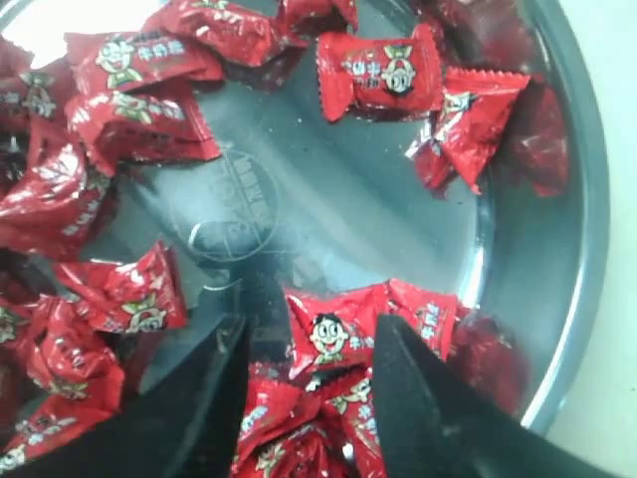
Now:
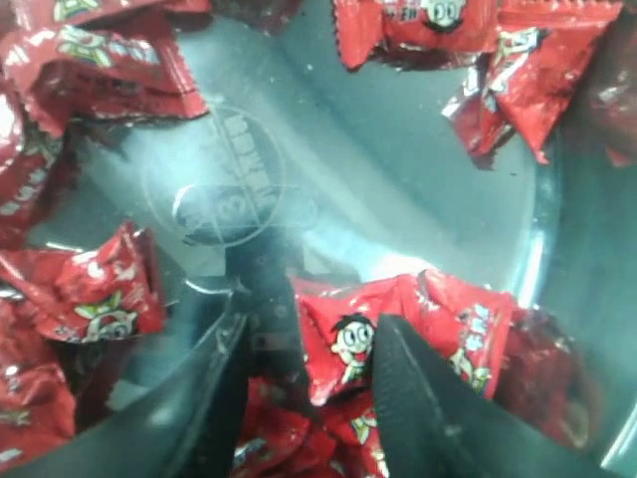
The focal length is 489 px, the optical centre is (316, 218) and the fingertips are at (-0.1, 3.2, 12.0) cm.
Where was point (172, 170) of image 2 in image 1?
[193, 201]
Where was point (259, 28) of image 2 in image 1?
[260, 90]
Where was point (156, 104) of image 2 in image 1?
[181, 149]
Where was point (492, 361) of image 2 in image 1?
[441, 347]
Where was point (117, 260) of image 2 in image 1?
[153, 269]
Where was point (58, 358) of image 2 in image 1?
[107, 345]
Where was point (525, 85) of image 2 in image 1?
[460, 136]
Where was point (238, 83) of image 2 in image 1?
[244, 132]
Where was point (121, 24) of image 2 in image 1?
[156, 89]
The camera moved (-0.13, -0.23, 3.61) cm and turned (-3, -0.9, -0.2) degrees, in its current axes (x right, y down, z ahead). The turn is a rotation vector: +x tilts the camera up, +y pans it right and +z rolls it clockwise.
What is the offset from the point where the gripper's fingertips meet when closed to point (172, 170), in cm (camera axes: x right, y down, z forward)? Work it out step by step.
Match in image 1: (193, 201)
Lens distortion: small
With the camera's turn undone = (193, 201) rotated by (3, 0.9, 0.2) degrees = (201, 175)
Shift in x = 201 − 172 = 29 px
Pixels from centre = 201 − 316 = -115 px
Depth = (focal length × move right − pixels from centre × move ahead) ÷ shift = (489 × (-0.13) − (-115) × 3.61) ÷ 29 = (-63.57 − (-415.15)) ÷ 29 = 351.58 ÷ 29 = 12.1 cm
Right of the camera = (x − centre x) × depth ÷ focal length = (172 − 316) × 12.1 ÷ 489 = -3.6 cm
Down from the camera = (y − centre y) × depth ÷ focal length = (170 − 218) × 12.1 ÷ 489 = -1.2 cm
Offset = (right, down, depth) − fingertips = (-3.6, -1.2, 12.1) − (-0.1, 3.2, 12.0) = (-3.5, -4.4, 0.1) cm
Would closing now pinch that exact spot? no
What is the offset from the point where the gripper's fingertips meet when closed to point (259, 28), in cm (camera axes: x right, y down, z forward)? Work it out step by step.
Match in image 1: (260, 90)
Lens distortion: small
With the camera's turn undone = (260, 90) rotated by (3, 0.9, 0.2) degrees = (267, 62)
Shift in y = 62 − 28 = 34 px
Pixels from centre = 62 − 218 = -156 px
Depth = (focal length × move down − pixels from centre × move ahead) ÷ shift = (489 × (-0.23) − (-156) × 3.61) ÷ 34 = (-112.47 − (-563.16)) ÷ 34 = 450.69 ÷ 34 = 13.3 cm
Right of the camera = (x − centre x) × depth ÷ focal length = (259 − 316) × 13.3 ÷ 489 = -1.6 cm
Down from the camera = (y − centre y) × depth ÷ focal length = (28 − 218) × 13.3 ÷ 489 = -5.2 cm
Offset = (right, down, depth) − fingertips = (-1.6, -5.2, 13.3) − (-0.1, 3.2, 12.0) = (-1.5, -8.4, 1.3) cm
Would closing now pinch that exact spot? no
